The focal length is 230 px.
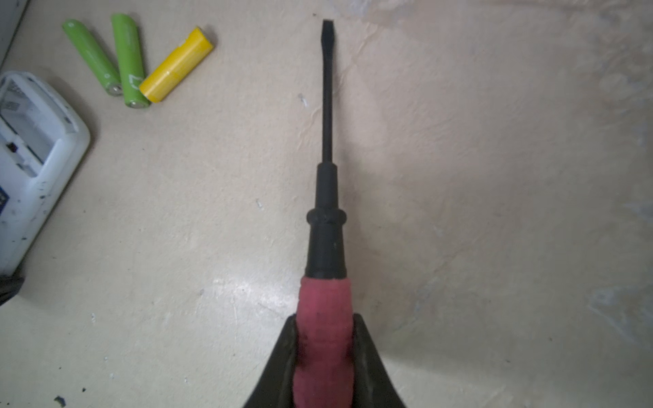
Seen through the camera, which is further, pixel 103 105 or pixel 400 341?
pixel 103 105

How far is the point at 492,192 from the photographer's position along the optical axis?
0.101 meters

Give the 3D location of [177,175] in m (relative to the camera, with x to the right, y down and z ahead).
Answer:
(-0.080, -0.013, 0.127)

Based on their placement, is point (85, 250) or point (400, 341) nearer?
point (400, 341)

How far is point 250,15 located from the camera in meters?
0.116

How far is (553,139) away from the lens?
96mm

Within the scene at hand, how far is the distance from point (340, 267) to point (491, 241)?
0.071 m

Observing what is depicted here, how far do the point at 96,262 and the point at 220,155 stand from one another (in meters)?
0.102

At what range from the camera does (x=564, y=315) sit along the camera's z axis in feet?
0.322

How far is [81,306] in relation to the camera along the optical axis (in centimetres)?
14.3

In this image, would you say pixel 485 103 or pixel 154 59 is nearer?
pixel 485 103

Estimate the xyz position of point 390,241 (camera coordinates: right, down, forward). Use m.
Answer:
(0.032, 0.018, 0.109)

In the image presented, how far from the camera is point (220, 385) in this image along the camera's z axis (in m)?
0.128

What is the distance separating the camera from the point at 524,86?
9.7 centimetres

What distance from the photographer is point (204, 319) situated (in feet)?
0.420

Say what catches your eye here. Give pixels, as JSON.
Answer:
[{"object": "screwdriver", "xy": [327, 212]}]

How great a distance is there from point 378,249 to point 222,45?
0.125 metres

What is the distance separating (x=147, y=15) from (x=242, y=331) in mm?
170
